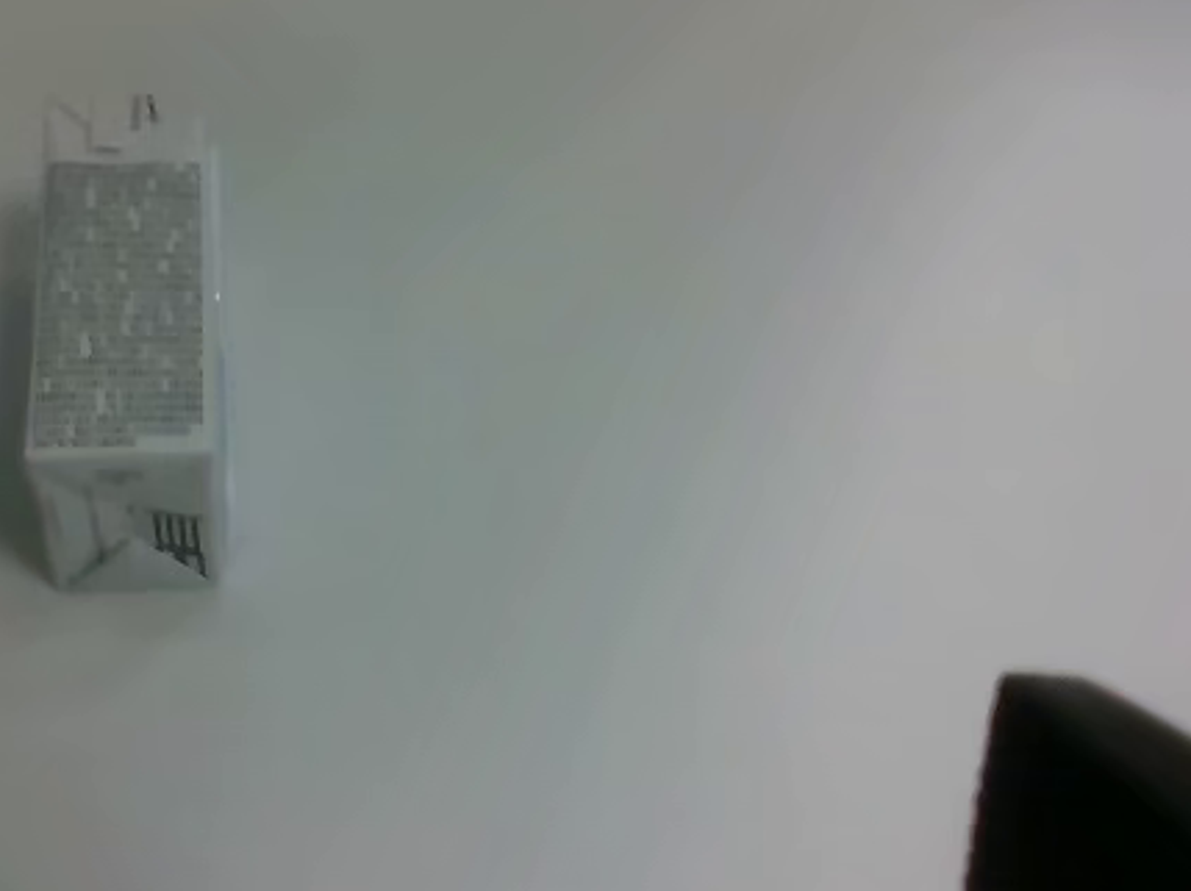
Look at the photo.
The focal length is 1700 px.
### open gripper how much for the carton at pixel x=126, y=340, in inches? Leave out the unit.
1.6

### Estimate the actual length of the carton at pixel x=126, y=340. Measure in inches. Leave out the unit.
4.3

